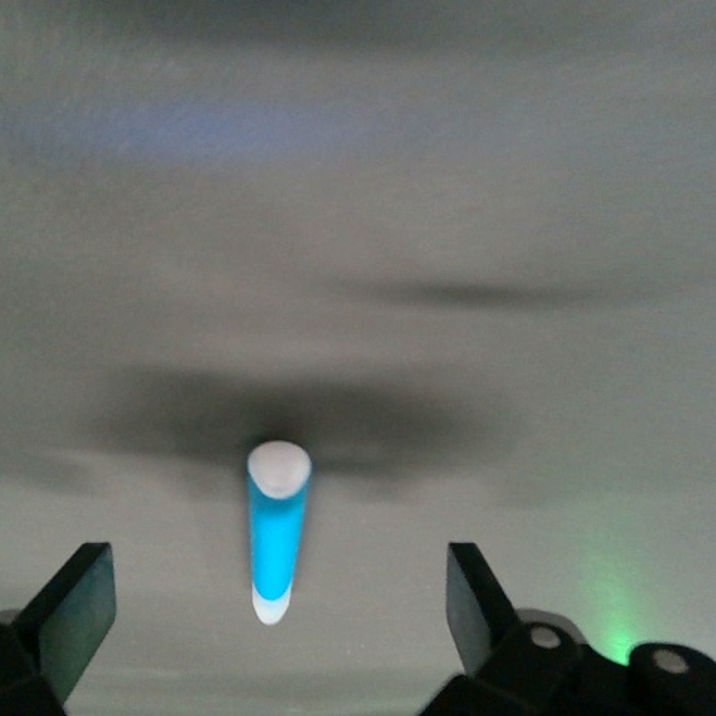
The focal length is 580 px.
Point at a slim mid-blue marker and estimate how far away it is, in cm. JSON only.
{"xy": [278, 466], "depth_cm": 14.2}
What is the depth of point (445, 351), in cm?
11.4
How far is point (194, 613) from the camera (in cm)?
27.8
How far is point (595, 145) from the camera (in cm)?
7.8
